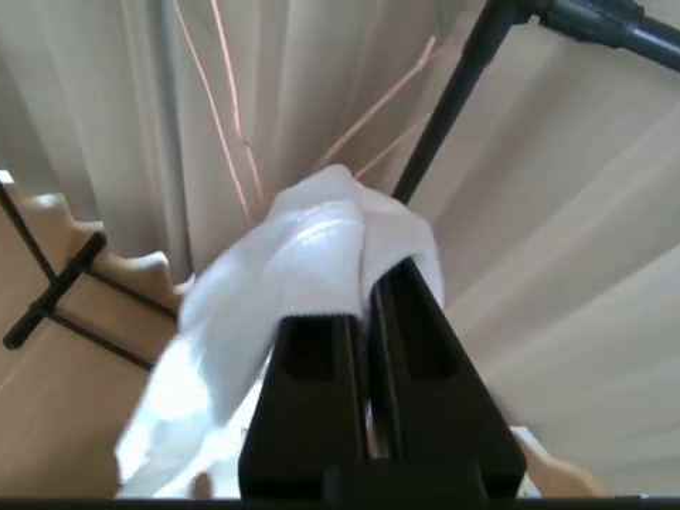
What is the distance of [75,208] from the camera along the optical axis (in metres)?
1.357

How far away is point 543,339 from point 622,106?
0.507 m

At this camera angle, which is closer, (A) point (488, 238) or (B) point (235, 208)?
(A) point (488, 238)

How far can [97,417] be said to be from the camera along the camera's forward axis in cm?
117.5

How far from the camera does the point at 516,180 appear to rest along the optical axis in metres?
0.685

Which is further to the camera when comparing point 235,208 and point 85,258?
point 85,258

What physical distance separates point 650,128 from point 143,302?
1.275m

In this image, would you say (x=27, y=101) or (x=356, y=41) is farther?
(x=27, y=101)

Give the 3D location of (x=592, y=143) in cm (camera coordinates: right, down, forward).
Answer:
(31.1, -13.7, 58.1)

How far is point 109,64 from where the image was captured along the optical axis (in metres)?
0.828

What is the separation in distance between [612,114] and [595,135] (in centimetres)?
3.2

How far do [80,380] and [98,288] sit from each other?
27.7cm

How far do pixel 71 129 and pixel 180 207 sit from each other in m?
0.311

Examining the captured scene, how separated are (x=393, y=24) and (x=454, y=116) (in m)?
0.271

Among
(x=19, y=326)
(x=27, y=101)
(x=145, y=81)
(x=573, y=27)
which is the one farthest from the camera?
(x=19, y=326)

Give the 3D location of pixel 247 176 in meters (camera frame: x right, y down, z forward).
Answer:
(-0.194, -0.164, 0.957)

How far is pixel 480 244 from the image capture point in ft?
2.657

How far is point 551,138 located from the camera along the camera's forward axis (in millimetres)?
611

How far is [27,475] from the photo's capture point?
1077mm

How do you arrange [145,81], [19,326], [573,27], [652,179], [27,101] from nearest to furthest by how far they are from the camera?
[573,27], [652,179], [145,81], [27,101], [19,326]

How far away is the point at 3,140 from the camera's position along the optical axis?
4.007 ft

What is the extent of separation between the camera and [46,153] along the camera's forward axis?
1.156 m

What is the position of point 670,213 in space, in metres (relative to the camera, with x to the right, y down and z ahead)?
(0.425, -0.054, 0.610)
